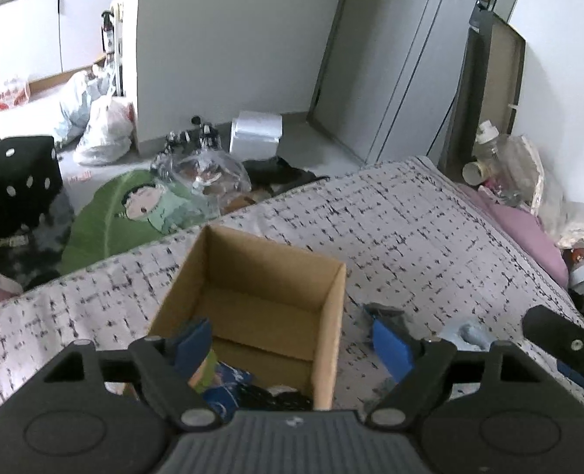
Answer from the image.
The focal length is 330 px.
The distance between the lens and the spot at pixel <287, 95> is 5.0 feet.
Of the spot at pixel <220, 91> and the spot at pixel <461, 277>, the camera is closer to the spot at pixel <461, 277>.
Looking at the spot at pixel <248, 151> and the spot at pixel <305, 362>, the camera sits closer to the spot at pixel <305, 362>.
The spot at pixel <524, 62> is at a depth of 2.5 feet.
The spot at pixel <347, 24> lies at roughly 4.2 feet from the camera.
